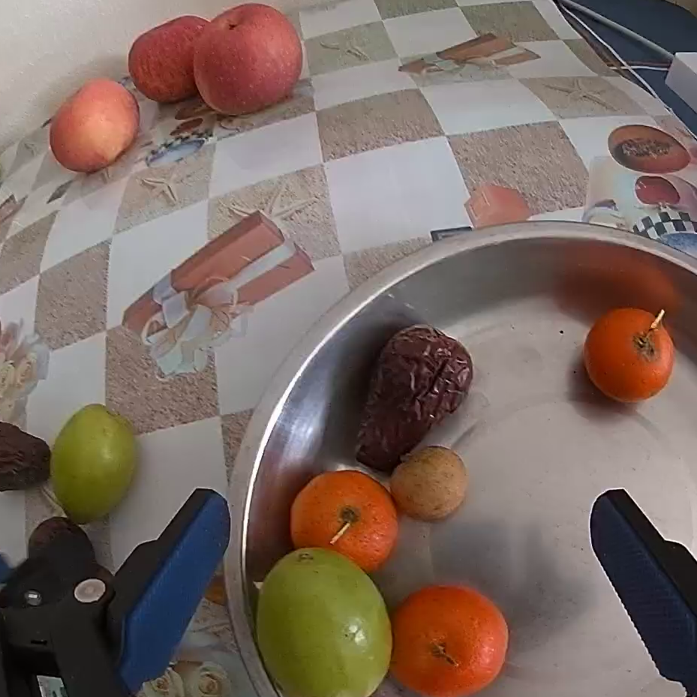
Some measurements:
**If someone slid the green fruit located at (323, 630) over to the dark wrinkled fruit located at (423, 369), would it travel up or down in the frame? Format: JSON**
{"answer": "up"}

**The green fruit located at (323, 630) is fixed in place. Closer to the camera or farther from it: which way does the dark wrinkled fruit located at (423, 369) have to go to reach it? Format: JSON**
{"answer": "closer"}

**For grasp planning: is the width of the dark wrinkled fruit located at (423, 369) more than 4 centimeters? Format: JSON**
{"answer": false}

